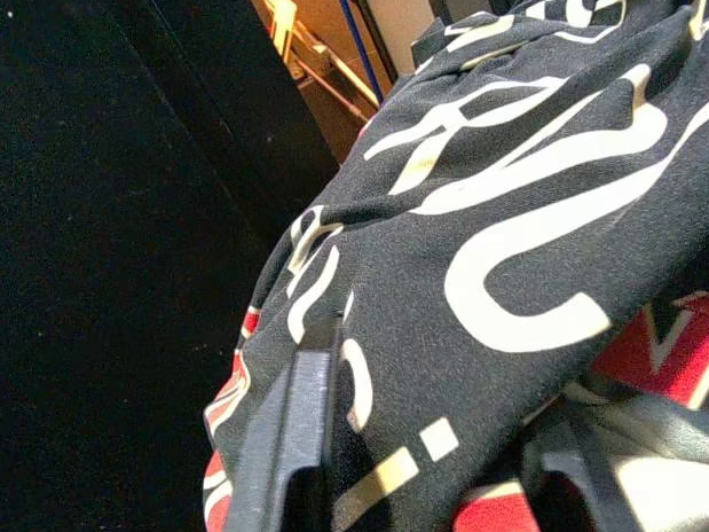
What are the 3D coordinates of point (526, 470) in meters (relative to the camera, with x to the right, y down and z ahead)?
(0.028, 0.034, 0.075)

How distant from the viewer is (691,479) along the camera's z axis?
0.244 ft

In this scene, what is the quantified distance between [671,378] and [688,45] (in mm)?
75

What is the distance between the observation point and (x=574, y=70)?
126mm

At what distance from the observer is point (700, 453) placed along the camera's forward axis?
7.5 centimetres

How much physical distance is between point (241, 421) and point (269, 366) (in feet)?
0.062

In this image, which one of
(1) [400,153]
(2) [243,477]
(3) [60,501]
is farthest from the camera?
(3) [60,501]

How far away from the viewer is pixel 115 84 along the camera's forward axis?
15.47 inches

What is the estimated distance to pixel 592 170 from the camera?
8.7cm

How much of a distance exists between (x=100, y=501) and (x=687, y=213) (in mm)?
466

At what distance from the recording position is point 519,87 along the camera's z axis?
122mm

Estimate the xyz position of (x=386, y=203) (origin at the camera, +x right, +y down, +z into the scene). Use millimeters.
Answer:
(9, -17, 123)

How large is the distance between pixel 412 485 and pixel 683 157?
68mm

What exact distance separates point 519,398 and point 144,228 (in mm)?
408

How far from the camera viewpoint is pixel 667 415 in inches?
3.01

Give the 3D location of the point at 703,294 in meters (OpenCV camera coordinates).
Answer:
(0.058, 0.005, 0.076)

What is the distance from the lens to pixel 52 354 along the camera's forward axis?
382 millimetres

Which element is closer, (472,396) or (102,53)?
(472,396)

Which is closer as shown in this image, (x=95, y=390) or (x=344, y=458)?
(x=344, y=458)

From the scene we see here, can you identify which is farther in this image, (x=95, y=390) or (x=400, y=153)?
(x=95, y=390)

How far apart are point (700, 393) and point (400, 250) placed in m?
0.058

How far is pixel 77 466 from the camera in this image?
1.264 feet

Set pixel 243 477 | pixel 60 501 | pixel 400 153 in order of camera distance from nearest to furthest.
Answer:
pixel 243 477 → pixel 400 153 → pixel 60 501
